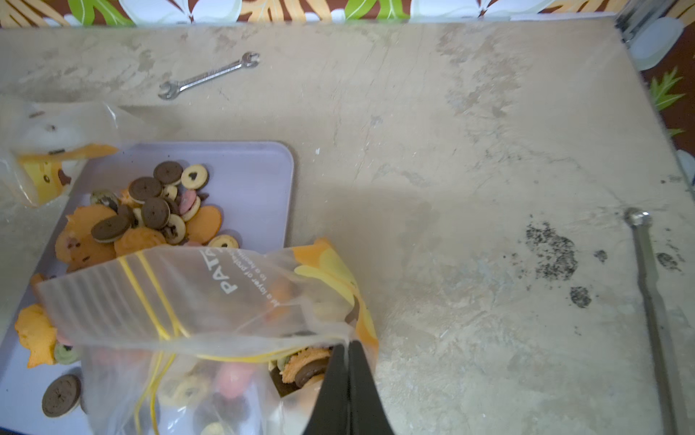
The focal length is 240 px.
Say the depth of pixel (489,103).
31.8 centimetres.
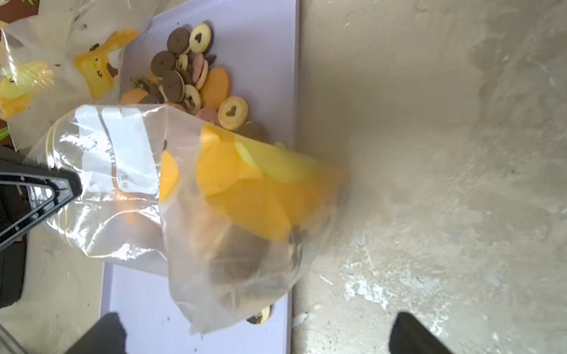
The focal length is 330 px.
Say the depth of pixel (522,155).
19.6 centimetres.
